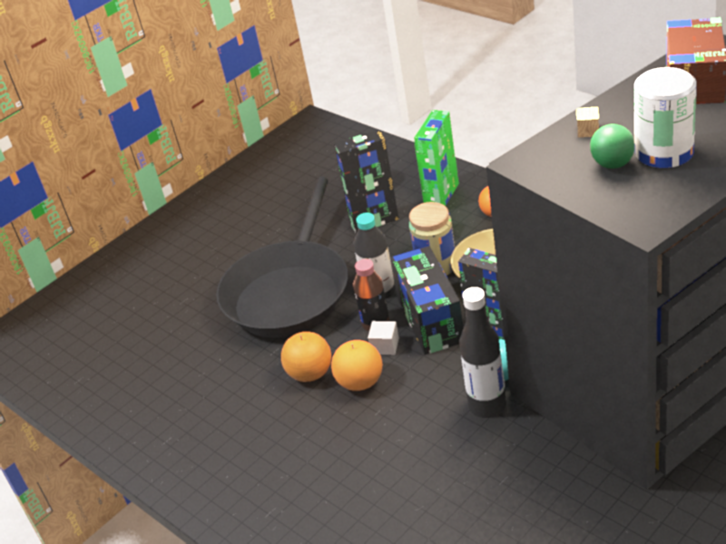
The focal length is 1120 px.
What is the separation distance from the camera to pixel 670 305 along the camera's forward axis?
55.02 inches

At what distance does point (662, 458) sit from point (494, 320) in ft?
1.270

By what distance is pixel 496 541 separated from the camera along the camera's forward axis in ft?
5.152

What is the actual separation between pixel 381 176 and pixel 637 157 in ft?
2.374

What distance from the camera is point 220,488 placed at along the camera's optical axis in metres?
1.725

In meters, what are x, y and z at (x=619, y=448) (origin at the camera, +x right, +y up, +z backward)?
(0.365, -0.252, -1.601)

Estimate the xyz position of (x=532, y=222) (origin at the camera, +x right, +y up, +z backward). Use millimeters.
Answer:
(224, 65, -1487)

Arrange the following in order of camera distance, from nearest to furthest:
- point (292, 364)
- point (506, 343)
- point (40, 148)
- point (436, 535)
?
point (436, 535) → point (506, 343) → point (292, 364) → point (40, 148)

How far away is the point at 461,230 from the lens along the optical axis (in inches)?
83.53

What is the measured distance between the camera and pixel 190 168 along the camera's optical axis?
7.760 feet

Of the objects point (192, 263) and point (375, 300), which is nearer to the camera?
point (375, 300)

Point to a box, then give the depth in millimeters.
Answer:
[427, 299], 1840 millimeters

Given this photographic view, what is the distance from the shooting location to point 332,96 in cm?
385.1

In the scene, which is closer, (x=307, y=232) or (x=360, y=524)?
(x=360, y=524)

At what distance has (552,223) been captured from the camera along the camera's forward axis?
57.13 inches

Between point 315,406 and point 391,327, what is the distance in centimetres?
18.6

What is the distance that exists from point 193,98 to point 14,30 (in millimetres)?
442

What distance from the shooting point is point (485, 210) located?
211.5 cm
